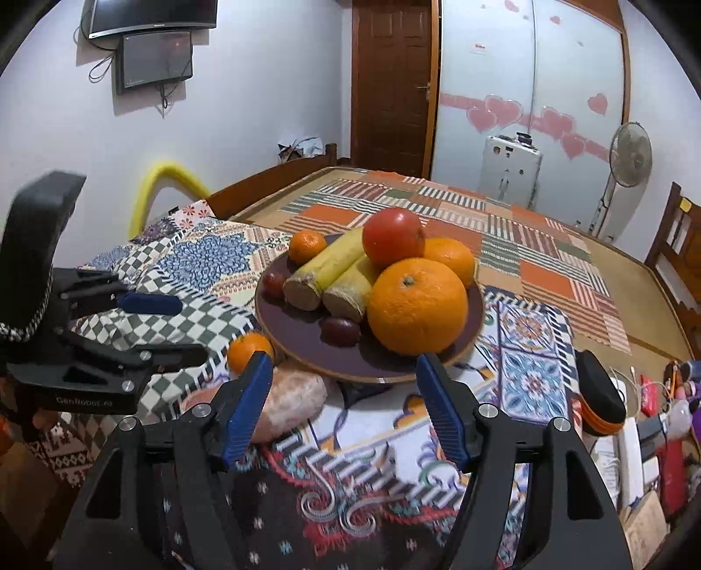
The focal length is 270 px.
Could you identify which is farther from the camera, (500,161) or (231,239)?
(500,161)

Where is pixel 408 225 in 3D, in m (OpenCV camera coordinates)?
(0.047, -0.047, 0.187)

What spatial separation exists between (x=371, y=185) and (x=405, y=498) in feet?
3.729

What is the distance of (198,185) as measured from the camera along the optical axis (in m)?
1.248

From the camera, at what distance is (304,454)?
13.8 cm

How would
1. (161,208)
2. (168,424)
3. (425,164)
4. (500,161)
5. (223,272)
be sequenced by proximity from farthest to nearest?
(425,164) → (500,161) → (161,208) → (223,272) → (168,424)

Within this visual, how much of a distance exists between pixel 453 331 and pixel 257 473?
14.5 centimetres

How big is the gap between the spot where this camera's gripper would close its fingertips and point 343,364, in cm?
4.5

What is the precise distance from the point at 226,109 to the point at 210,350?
5.356 feet

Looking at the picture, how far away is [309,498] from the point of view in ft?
0.379

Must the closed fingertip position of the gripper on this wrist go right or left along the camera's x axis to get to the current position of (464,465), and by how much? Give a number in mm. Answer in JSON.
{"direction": "right", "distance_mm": 34}

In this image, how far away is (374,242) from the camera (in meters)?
0.194

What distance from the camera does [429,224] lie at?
0.807 metres

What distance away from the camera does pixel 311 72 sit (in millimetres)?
1748

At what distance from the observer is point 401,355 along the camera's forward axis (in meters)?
0.183

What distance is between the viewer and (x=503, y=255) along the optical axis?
0.678 meters

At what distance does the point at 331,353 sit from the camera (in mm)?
185

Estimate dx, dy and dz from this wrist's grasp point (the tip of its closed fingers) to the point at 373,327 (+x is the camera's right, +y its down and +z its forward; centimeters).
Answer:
(1.9, -1.3, 4.5)

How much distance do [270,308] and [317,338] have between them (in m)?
0.047

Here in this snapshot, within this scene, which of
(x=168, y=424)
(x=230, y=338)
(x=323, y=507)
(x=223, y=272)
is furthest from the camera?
(x=223, y=272)

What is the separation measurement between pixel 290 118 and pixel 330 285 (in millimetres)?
2110

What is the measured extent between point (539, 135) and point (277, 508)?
2.212 metres

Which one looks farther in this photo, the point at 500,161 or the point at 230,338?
the point at 500,161

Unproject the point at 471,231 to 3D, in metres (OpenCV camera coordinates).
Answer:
(0.411, -0.191, 0.785)

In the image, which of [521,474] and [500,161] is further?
[500,161]

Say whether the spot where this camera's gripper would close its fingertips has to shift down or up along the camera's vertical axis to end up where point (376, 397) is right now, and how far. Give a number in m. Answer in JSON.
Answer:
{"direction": "down", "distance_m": 0.034}

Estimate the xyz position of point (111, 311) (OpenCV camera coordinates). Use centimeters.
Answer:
(-26.9, 2.4, 22.9)
